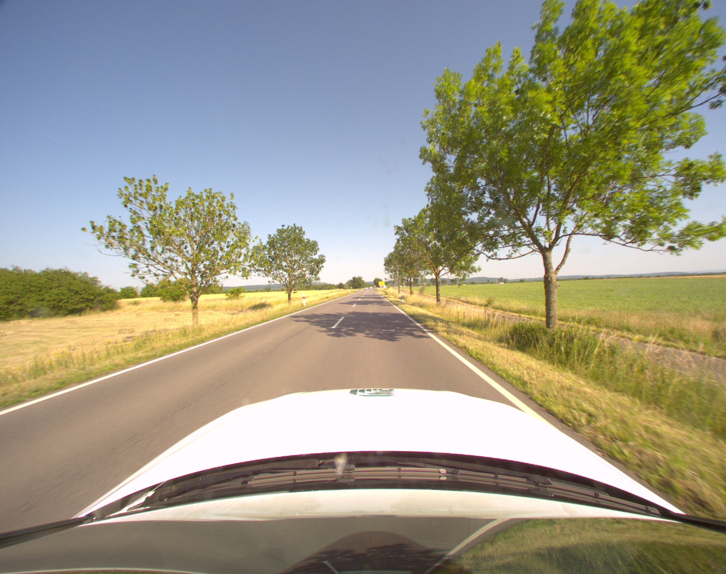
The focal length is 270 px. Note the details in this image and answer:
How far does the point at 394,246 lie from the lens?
34.8 metres

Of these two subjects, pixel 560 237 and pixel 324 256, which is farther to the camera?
pixel 324 256

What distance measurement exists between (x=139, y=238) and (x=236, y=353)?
689cm

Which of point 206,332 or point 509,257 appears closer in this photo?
point 509,257

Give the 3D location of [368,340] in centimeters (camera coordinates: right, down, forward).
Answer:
(1, 158, 783)

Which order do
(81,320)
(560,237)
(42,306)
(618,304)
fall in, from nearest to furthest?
(560,237) < (618,304) < (81,320) < (42,306)

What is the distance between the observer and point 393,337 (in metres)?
8.14

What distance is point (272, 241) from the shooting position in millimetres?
25557

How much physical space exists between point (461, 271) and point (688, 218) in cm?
1734

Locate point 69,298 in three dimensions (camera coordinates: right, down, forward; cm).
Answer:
(-3972, 167, 3619)

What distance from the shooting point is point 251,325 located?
11.6 m

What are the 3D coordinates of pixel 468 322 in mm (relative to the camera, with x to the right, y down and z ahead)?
(4789, 1730, 12930)

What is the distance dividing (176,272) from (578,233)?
47.3 feet

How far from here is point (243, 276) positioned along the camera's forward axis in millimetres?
13371

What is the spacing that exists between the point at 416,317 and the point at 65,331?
30.4 metres

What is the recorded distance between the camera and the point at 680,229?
5132mm

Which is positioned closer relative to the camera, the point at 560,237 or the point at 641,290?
the point at 560,237

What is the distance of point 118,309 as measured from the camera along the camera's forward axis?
42681mm

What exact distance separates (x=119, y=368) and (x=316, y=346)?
13.1 feet

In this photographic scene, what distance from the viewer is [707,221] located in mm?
4862

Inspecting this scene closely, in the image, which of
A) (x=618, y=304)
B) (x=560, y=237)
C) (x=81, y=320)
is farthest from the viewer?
(x=81, y=320)

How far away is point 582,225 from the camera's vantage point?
23.0 feet

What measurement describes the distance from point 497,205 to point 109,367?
30.5 ft
